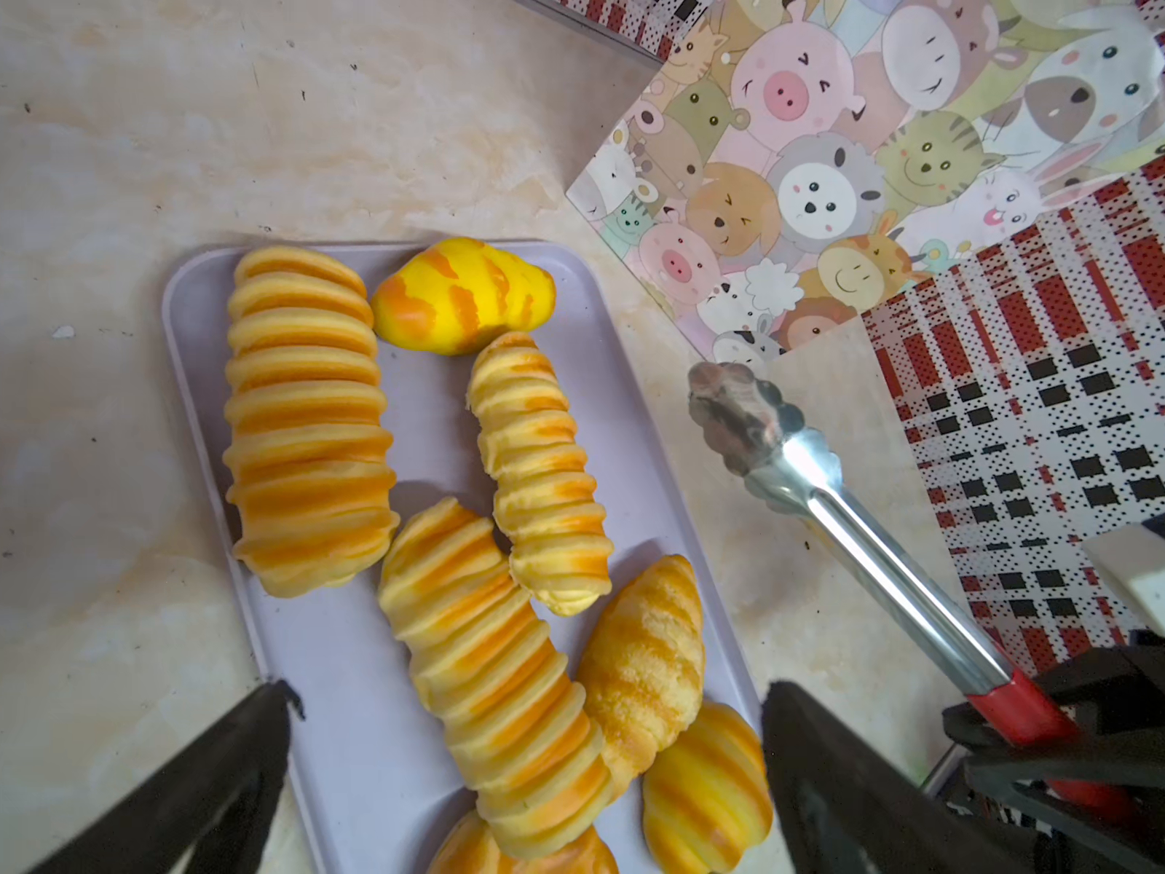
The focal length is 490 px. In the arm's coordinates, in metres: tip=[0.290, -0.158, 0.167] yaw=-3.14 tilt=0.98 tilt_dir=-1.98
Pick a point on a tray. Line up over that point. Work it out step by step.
Tray: pixel (382, 796)
Where the gripper would land: (339, 683)
Gap right in the picture ~ 0.025 m
Gap up in the picture ~ -0.043 m
Picture right, in the arm's axes = (cos(yaw), sin(yaw)) = (cos(-3.14), sin(-3.14)) = (-1.000, -0.002)
Picture up, in the arm's axes = (-sin(yaw), cos(yaw)) = (0.002, -1.000)
Move = gap right * picture right + gap up * picture up = 0.025 * (-1.000, -0.002) + (-0.043) * (0.002, -1.000) = (-0.025, 0.043) m
Goal = tip + move = (0.290, -0.158) + (-0.025, 0.043) = (0.265, -0.115) m
Distance to move = sqrt((-0.025)**2 + 0.043**2) = 0.050 m
Lined up already (within 0.02 m)? 0.050 >= 0.02, so no
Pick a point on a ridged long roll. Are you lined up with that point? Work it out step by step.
Ridged long roll: pixel (547, 511)
Where the gripper would land: (339, 683)
Gap right in the picture ~ 0.075 m
Gap up in the picture ~ 0.070 m
Picture right, in the arm's axes = (cos(yaw), sin(yaw)) = (cos(-3.14), sin(-3.14)) = (-1.000, -0.002)
Picture up, in the arm's axes = (-sin(yaw), cos(yaw)) = (0.002, -1.000)
Move = gap right * picture right + gap up * picture up = 0.075 * (-1.000, -0.002) + 0.070 * (0.002, -1.000) = (-0.075, -0.070) m
Goal = tip + move = (0.290, -0.158) + (-0.075, -0.070) = (0.215, -0.228) m
Distance to move = sqrt((-0.075)**2 + (-0.070)**2) = 0.103 m
Lined up (within 0.02 m)? 0.103 >= 0.02, so no
